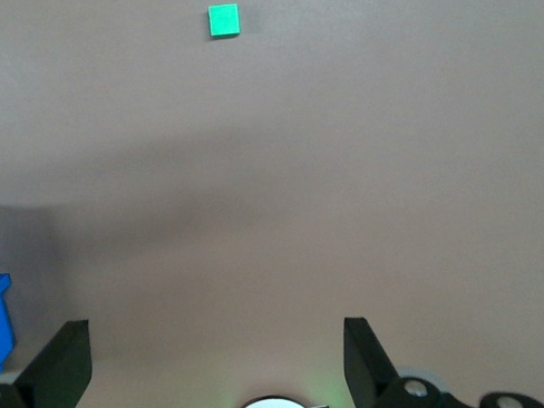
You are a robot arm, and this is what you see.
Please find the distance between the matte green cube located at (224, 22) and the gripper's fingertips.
17.5 inches

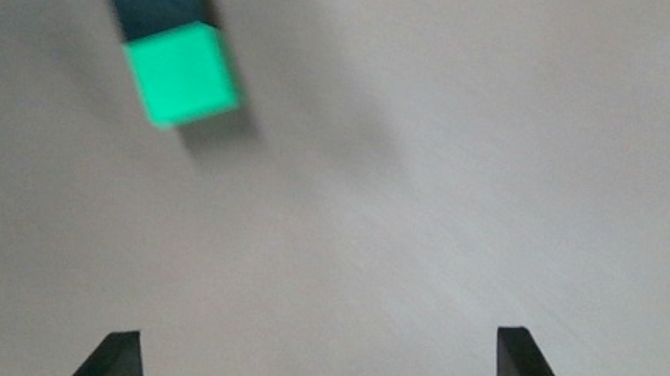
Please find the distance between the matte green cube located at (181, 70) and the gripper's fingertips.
5.1 inches

